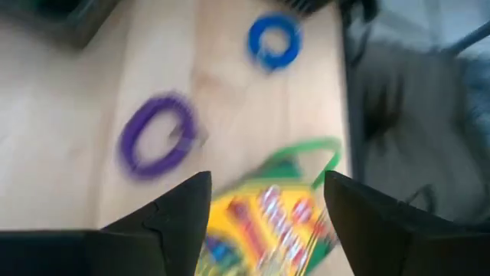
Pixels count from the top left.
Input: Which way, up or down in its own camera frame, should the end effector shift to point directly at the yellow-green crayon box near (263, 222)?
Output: down
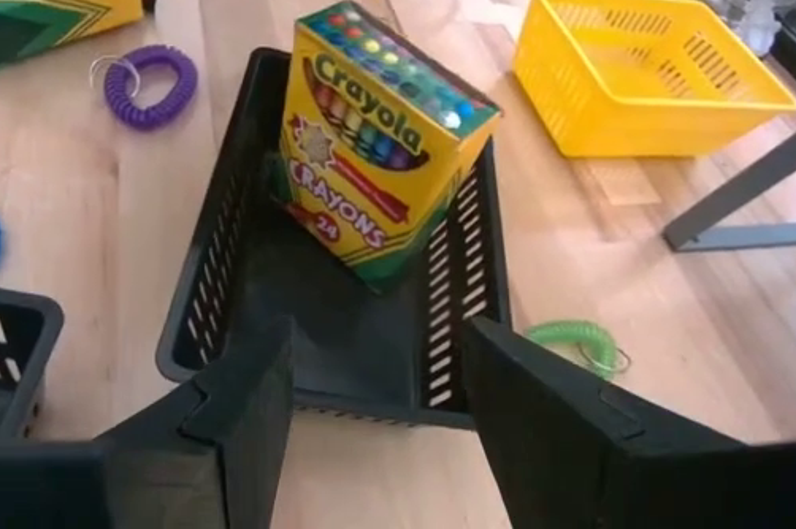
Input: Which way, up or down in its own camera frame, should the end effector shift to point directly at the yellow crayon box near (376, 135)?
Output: up
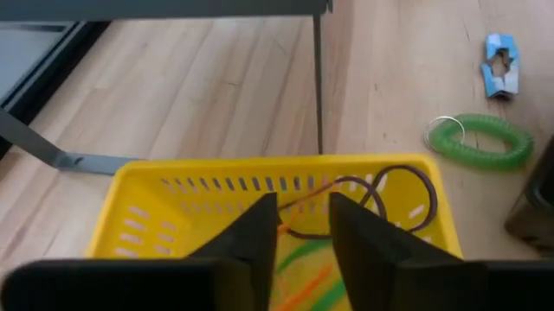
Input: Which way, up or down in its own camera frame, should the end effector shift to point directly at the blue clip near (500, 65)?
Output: up
